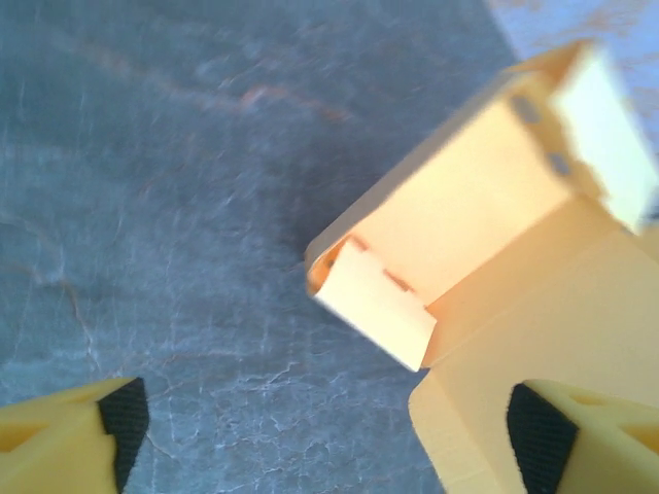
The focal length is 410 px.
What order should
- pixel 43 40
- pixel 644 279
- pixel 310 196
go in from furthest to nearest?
pixel 310 196
pixel 644 279
pixel 43 40

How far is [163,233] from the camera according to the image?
0.670 feet

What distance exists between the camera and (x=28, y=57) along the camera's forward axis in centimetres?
16.7

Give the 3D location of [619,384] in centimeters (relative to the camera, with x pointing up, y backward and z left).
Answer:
(-6.8, -19.9, -14.7)

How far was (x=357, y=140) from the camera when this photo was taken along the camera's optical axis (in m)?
0.299

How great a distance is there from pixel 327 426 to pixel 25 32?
0.894 feet

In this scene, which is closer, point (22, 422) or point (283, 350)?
point (22, 422)

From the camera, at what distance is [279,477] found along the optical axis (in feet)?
0.829

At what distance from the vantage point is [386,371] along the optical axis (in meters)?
0.322

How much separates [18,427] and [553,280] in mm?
249

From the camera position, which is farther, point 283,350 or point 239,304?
point 283,350

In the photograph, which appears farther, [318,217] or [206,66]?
[318,217]

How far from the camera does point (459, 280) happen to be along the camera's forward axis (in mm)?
270

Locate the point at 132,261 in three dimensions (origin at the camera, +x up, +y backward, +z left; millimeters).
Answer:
(-7, -194, 93)

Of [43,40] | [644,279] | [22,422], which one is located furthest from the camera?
[644,279]

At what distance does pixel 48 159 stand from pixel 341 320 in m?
0.196

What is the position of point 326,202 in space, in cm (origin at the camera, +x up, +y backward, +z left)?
(3.1, -27.9, -0.2)

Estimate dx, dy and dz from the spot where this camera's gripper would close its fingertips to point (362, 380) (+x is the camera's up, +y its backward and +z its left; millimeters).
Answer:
(-65, -210, -28)

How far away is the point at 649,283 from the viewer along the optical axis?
0.207 metres

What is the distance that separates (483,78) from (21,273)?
438 mm

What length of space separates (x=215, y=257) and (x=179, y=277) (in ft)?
0.074

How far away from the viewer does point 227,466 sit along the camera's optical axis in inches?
8.99

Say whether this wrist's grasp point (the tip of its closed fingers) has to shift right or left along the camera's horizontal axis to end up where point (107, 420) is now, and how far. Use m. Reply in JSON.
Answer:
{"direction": "left", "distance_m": 0.044}

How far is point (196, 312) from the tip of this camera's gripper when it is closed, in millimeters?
141

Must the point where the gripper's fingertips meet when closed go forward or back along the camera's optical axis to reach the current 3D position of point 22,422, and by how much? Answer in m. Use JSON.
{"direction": "back", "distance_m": 0.024}

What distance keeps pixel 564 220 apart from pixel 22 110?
28.4cm

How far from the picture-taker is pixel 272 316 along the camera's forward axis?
249mm
